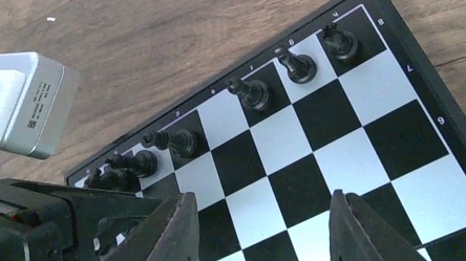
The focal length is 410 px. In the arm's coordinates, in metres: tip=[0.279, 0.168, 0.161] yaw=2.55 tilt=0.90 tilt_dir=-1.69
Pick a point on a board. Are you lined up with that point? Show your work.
Board: at (376, 129)
Going straight down, the gripper lands at: (395, 216)
Gap right in the image ~ -0.006 m
Gap up in the image ~ 0.043 m
Image right, in the arm's axes = (cos(yaw), sin(yaw)) = (cos(2.55), sin(2.55)) = (-0.830, 0.558)
Image up, in the arm's axes = (-sin(yaw), cos(yaw)) = (-0.558, -0.830)
Move = gap right * image right + gap up * image up = -0.006 * (-0.830, 0.558) + 0.043 * (-0.558, -0.830) = (-0.019, -0.039) m
New position = tip + move = (0.279, 0.168) + (-0.019, -0.039) = (0.260, 0.129) m
Distance to move = sqrt((-0.019)**2 + (-0.039)**2) = 0.043 m
Lined up (within 0.02 m)? 0.043 >= 0.02, so no
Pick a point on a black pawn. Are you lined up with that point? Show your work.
Black pawn: at (252, 92)
Going straight down, the gripper lands at: (395, 216)
Gap right in the image ~ -0.073 m
Gap up in the image ~ 0.069 m
Image right, in the arm's axes = (cos(yaw), sin(yaw)) = (cos(2.55), sin(2.55)) = (-0.830, 0.558)
Image up, in the arm's axes = (-sin(yaw), cos(yaw)) = (-0.558, -0.830)
Move = gap right * image right + gap up * image up = -0.073 * (-0.830, 0.558) + 0.069 * (-0.558, -0.830) = (0.022, -0.098) m
New position = tip + move = (0.279, 0.168) + (0.022, -0.098) = (0.301, 0.070) m
Distance to move = sqrt(0.022**2 + (-0.098)**2) = 0.100 m
Lined up (within 0.02 m)? 0.100 >= 0.02, so no
